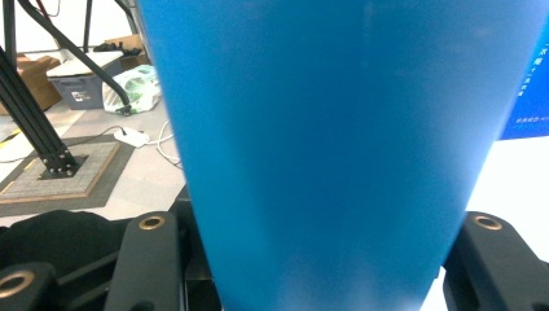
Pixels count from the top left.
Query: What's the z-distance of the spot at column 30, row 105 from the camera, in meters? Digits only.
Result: 1.580
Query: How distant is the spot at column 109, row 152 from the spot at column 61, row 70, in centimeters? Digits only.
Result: 122.6
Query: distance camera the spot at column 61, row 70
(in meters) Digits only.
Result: 2.543
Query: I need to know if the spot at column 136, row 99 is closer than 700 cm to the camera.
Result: yes
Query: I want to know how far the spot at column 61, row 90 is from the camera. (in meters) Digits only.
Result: 2.536
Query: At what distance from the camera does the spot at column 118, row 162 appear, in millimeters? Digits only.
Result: 1911
